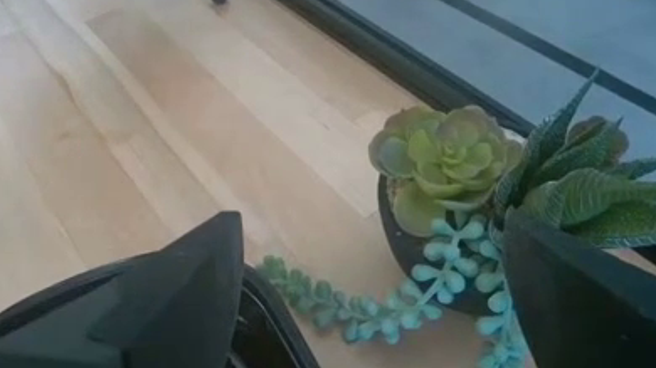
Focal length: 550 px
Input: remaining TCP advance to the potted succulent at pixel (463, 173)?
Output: roughly 12.6 centimeters
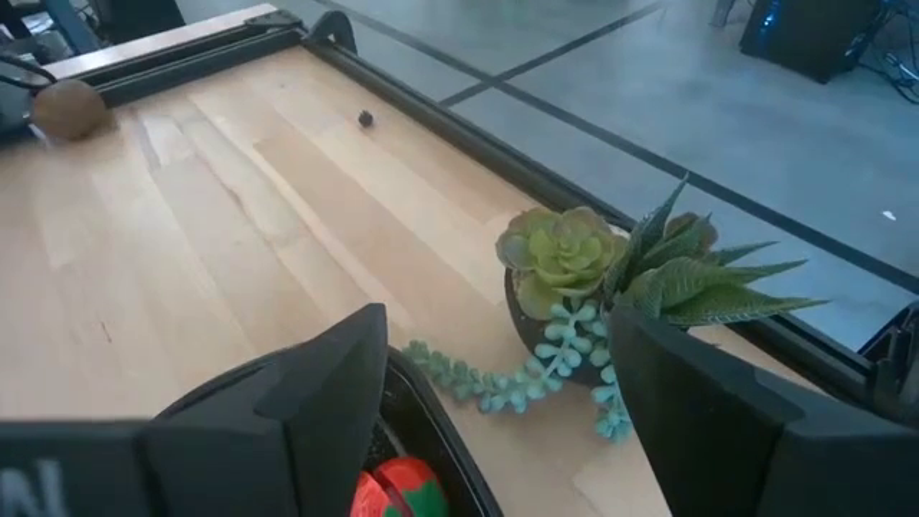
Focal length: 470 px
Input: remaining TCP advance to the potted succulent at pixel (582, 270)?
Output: roughly 12.3 centimeters
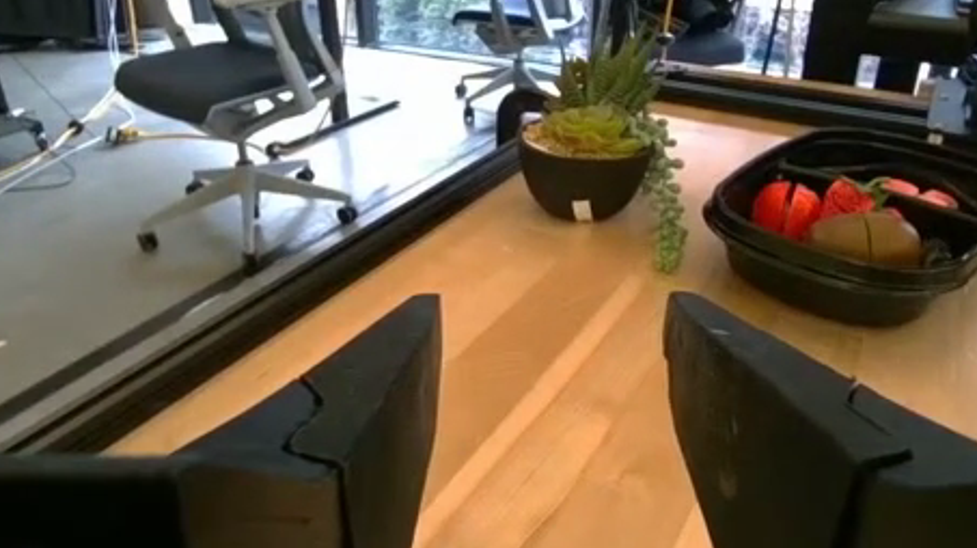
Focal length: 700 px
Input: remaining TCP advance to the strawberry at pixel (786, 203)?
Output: roughly 33.6 centimeters
